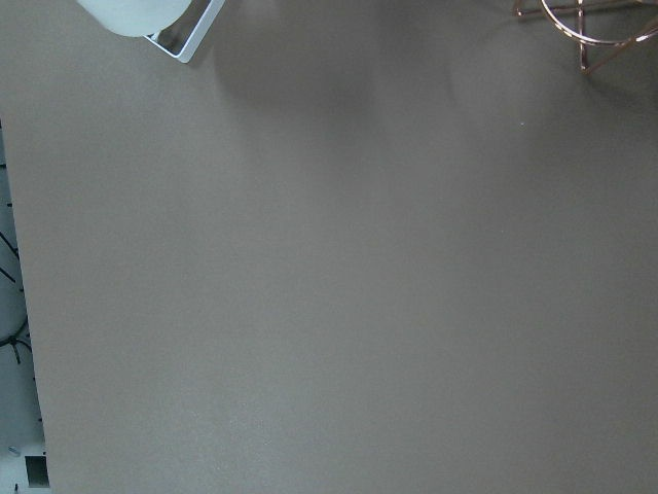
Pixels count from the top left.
So how far away from us is the spot at (256,417) in this picture (inches)?
15.3 in
So how far away from us is the spot at (629,262) in this picture (inches)?
13.0 in
So how far away from us is the spot at (529,209) in this picture (inches)?
13.3 in
So how far away from us is the spot at (621,475) in this picture (inches)?
13.5 in
So how far away from us is the spot at (97,92) in this picture (inches)?
15.3 in
So how far away from us is the spot at (363,412) in this picture (inches)?
14.7 in
